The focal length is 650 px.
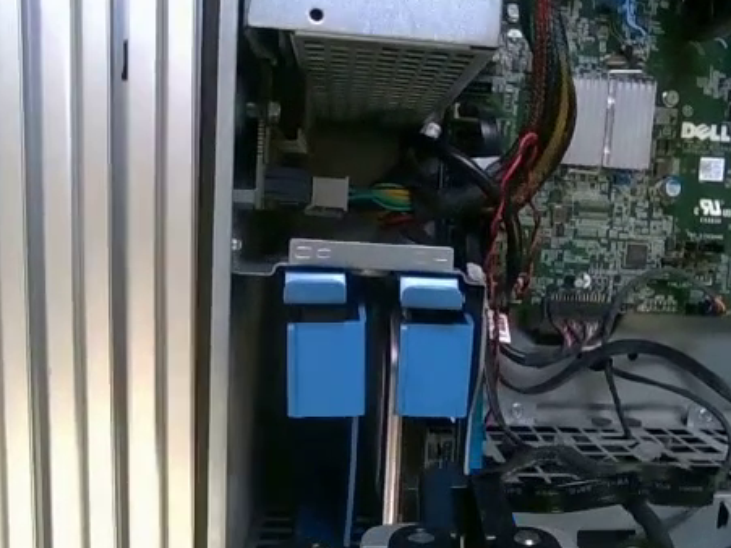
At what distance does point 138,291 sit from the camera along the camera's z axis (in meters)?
0.32

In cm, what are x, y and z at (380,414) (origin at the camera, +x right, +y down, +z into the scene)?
(0.4, 4.1, 18.7)

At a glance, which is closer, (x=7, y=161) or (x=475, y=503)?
(x=475, y=503)

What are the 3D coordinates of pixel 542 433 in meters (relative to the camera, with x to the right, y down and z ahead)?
(0.089, 0.080, 0.315)

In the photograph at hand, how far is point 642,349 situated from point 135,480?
0.27 meters

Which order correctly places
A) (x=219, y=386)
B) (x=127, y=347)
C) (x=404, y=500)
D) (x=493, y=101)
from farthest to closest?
(x=127, y=347)
(x=493, y=101)
(x=404, y=500)
(x=219, y=386)

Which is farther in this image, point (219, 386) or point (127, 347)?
point (127, 347)

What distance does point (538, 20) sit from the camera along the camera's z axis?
0.768 feet

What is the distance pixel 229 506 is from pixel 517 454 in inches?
5.90

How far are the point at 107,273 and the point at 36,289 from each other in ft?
0.11

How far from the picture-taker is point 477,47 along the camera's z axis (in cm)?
16.1

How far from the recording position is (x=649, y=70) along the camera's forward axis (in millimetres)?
306

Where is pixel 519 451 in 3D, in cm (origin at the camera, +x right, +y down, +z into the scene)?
(7.0, 8.0, 28.3)

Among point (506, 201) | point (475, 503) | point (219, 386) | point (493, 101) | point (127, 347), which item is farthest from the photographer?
point (127, 347)

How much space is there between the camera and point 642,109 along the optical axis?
0.30 m

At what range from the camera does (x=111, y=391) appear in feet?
1.05

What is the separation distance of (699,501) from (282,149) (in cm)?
20.8

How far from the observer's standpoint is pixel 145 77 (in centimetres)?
31.3

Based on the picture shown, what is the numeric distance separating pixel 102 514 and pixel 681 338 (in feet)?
1.03

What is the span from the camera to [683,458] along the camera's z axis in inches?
11.05

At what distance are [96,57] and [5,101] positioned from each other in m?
0.05

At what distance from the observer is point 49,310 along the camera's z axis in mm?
316
